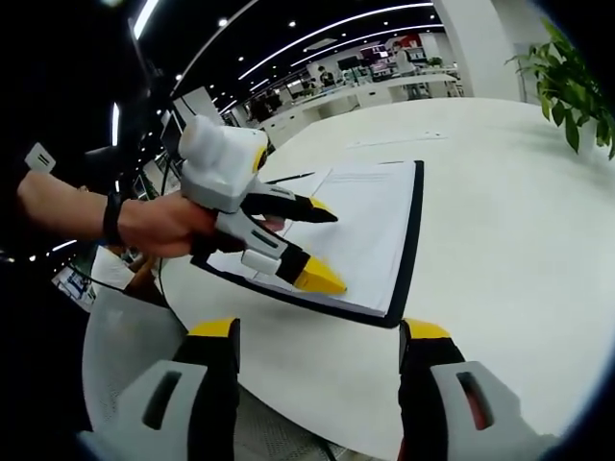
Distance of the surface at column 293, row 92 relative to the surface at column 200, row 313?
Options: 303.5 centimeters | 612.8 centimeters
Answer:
612.8 centimeters
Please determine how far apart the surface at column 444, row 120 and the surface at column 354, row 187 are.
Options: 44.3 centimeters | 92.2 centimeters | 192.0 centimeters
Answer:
44.3 centimeters
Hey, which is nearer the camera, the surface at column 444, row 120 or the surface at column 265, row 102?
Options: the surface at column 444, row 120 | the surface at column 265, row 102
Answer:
the surface at column 444, row 120
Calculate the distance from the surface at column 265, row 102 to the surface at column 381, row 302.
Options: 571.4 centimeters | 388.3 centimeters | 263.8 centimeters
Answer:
571.4 centimeters
